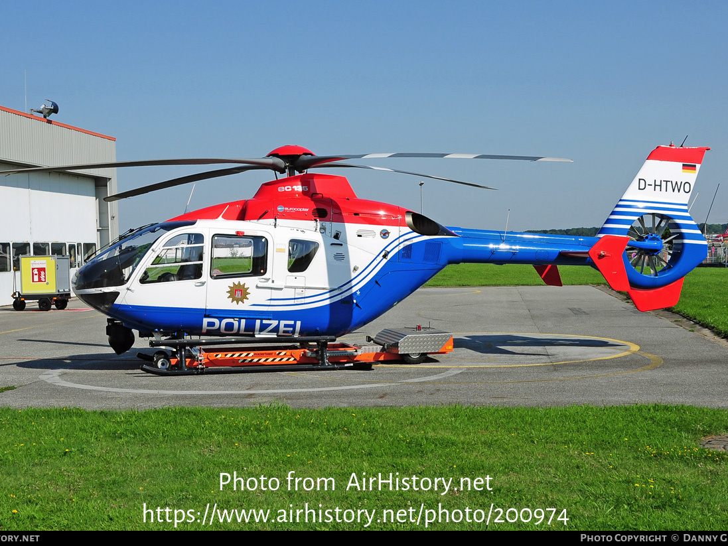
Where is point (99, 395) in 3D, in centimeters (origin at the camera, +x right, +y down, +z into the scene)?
(-403, 186, 1031)

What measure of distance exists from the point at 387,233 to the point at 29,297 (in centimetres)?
2012

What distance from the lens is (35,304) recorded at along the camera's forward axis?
30617 mm

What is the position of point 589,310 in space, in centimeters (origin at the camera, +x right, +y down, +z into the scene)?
(836, 138, 2534)

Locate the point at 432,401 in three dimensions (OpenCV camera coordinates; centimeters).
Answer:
(96, 181, 961)

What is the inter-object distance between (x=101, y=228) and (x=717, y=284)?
113 feet

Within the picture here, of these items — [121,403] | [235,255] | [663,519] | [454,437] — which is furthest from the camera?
[235,255]

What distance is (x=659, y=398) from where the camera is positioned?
384 inches

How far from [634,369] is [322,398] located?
6.11 meters

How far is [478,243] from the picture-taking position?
14.2m

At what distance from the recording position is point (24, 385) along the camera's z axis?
11.2 metres

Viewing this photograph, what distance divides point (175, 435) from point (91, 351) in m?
8.97

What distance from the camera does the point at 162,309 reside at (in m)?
11.8

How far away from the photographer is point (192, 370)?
39.5 feet

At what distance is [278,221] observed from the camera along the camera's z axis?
12.4 metres

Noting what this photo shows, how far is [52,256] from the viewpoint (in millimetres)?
27472

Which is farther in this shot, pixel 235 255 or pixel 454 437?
pixel 235 255

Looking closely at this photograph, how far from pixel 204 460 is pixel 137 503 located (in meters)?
1.10

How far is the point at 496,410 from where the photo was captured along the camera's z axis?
8.47 metres

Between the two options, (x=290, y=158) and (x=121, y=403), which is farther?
(x=290, y=158)

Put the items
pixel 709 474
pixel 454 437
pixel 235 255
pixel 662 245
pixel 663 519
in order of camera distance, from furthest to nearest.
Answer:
1. pixel 662 245
2. pixel 235 255
3. pixel 454 437
4. pixel 709 474
5. pixel 663 519

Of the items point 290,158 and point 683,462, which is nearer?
point 683,462

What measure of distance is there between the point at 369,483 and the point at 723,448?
3.75 m
